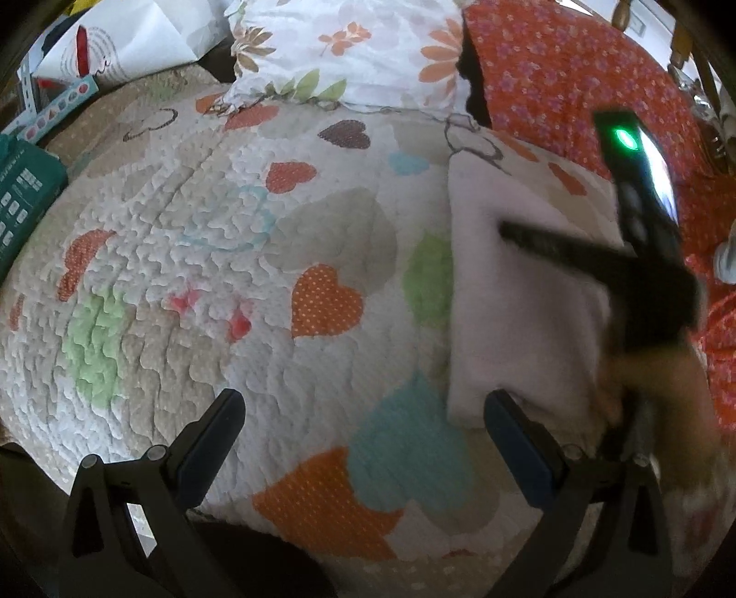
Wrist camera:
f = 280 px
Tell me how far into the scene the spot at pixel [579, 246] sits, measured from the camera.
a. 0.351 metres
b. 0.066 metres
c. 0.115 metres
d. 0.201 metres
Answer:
c.
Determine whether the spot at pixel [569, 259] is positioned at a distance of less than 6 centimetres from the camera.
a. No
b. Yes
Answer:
a.
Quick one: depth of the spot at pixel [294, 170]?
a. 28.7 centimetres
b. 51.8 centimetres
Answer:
a.
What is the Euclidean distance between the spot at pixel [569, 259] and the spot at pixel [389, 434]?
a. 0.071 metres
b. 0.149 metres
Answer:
b.
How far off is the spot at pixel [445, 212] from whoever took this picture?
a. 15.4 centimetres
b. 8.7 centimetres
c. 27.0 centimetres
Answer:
c.
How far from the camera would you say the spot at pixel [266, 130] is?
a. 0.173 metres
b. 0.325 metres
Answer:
b.
